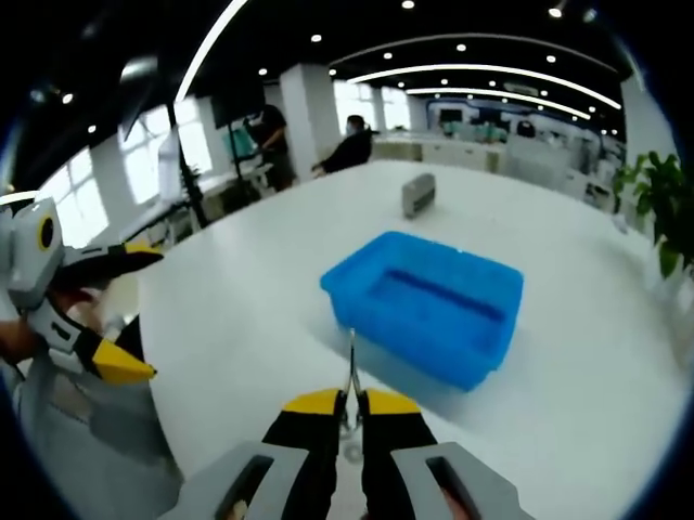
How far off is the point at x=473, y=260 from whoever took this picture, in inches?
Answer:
Approximately 8.4 in
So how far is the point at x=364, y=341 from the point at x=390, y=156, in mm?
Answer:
Approximately 3382 mm
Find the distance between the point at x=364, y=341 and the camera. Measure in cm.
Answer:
Approximately 21.5 cm
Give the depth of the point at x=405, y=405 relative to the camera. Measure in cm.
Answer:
Approximately 8.3 cm
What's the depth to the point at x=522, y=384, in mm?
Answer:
Approximately 145 mm
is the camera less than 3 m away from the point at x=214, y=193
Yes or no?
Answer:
Yes
